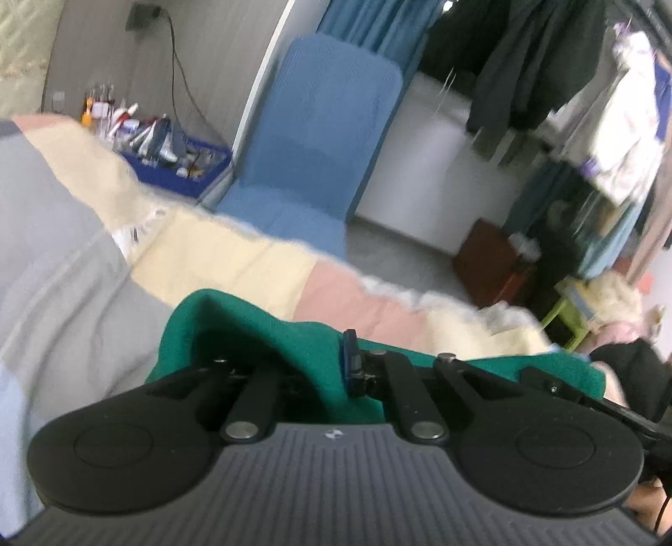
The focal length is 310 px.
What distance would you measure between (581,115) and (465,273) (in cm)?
142.6

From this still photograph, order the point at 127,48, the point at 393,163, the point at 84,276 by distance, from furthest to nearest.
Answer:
the point at 393,163 > the point at 127,48 > the point at 84,276

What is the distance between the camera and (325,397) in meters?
0.10

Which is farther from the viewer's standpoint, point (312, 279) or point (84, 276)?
point (312, 279)

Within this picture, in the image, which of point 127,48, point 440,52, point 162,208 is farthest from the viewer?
point 440,52

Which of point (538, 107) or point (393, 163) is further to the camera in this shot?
point (393, 163)

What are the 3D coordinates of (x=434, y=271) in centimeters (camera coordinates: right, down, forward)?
(65.6, 2.2, 209.9)

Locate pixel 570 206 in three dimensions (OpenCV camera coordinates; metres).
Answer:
(1.241, -0.331, 1.340)

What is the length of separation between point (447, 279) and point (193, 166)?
70.32 inches

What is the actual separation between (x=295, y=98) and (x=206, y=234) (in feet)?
2.15

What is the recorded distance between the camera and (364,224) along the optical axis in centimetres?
213.9

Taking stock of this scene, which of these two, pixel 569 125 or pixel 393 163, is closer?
pixel 569 125

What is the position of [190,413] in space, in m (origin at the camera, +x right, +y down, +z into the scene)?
(-0.034, 0.033, 0.061)

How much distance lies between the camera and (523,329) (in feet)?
1.47

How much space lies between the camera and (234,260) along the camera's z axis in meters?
0.35

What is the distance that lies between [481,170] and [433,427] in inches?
88.15

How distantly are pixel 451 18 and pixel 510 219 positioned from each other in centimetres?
154.4

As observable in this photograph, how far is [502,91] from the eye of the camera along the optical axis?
2.609 ft

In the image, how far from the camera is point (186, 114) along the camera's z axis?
33.04 inches

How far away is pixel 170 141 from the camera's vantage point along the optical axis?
2.459ft

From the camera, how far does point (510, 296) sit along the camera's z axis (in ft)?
5.90

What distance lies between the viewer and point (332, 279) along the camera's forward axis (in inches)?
16.36

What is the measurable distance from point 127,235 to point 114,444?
285 mm
